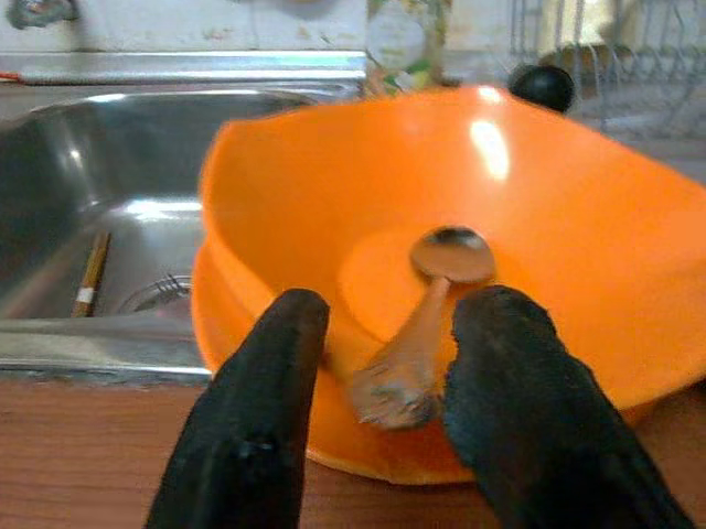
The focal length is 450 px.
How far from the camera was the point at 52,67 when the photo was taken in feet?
1.834

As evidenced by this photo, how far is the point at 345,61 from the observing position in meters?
0.531

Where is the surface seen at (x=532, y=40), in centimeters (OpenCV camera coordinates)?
(20.3, -24.9, 49.8)

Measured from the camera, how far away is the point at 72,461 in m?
0.162

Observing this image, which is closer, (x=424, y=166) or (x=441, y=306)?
(x=441, y=306)

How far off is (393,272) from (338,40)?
429mm

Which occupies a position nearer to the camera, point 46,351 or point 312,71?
point 46,351

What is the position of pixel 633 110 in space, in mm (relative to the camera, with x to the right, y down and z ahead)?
(225, -120, 353)

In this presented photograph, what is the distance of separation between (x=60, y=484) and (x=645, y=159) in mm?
268

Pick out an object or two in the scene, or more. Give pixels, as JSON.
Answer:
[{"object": "spoon handle", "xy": [403, 364]}]

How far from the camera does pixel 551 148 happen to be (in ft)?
0.738

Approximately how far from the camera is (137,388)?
18.3cm

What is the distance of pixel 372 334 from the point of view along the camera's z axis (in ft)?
0.604

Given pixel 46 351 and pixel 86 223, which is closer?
pixel 46 351

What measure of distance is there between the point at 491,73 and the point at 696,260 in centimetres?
37.4

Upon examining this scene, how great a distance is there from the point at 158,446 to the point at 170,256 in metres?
0.386

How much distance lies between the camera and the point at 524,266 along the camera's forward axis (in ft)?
0.696

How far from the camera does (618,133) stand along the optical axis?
0.330m
